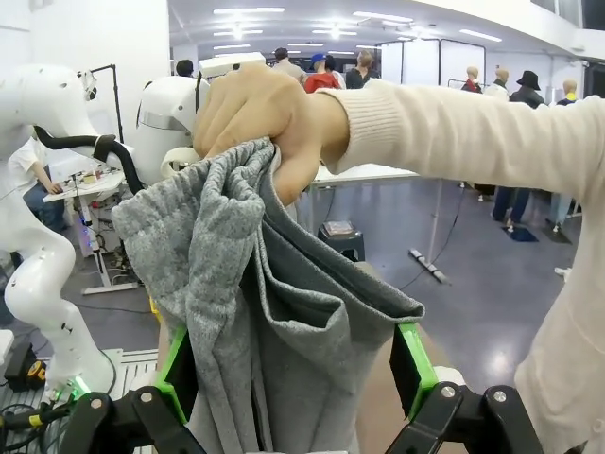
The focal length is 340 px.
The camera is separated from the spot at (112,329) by 195 cm.
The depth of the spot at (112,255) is 266 cm.
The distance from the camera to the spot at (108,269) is 252 cm.
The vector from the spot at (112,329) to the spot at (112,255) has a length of 92 cm.
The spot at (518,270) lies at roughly 245 cm from the camera.
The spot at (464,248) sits 281 cm from the camera.
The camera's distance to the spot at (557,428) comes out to 39 cm.
